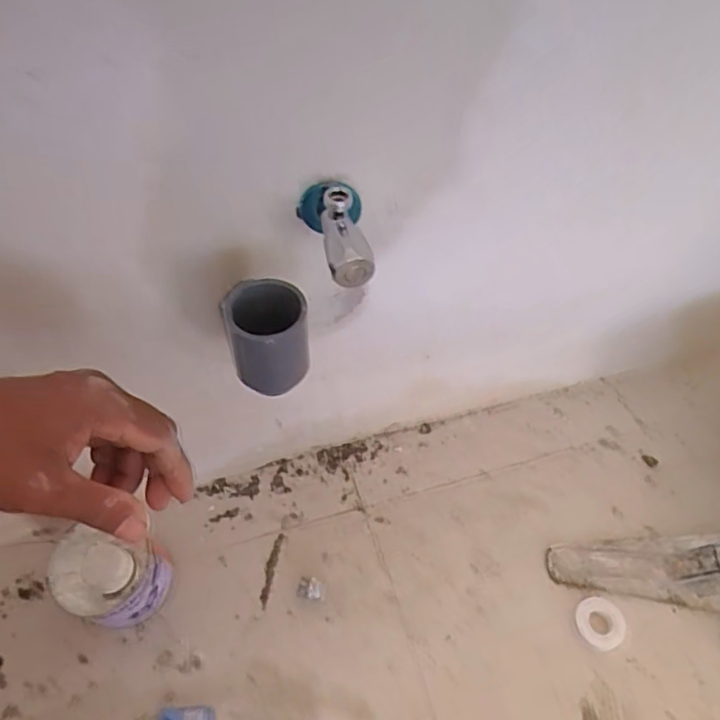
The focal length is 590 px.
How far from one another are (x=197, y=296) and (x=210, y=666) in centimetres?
39.2

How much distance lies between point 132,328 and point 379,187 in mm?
231

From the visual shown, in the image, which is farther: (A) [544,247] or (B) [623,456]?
(B) [623,456]

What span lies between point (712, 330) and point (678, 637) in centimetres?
42.9

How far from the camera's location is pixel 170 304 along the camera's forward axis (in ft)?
1.560

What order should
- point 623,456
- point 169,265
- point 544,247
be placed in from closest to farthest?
point 169,265
point 544,247
point 623,456

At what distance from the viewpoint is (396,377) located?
681mm

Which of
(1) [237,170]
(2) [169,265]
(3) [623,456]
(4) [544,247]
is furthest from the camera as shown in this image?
(3) [623,456]

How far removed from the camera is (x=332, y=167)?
1.389 feet

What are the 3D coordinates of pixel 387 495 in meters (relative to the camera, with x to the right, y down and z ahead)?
(0.035, 0.169, 0.731)

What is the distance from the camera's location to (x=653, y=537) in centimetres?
69.7

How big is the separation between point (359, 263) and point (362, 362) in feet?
0.790

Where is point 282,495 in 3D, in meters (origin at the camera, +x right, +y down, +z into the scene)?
(-0.096, 0.166, 0.725)

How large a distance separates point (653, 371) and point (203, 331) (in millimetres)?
642

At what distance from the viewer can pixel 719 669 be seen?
0.613 meters

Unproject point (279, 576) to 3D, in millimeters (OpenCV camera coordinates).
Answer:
(-91, 246, 669)

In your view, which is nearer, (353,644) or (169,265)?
(169,265)

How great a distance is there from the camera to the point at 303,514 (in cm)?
71.2

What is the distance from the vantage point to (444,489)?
73.8 centimetres

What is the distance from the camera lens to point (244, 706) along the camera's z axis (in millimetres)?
591

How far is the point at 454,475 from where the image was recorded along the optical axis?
0.747 metres

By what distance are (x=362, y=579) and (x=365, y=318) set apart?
0.300 metres
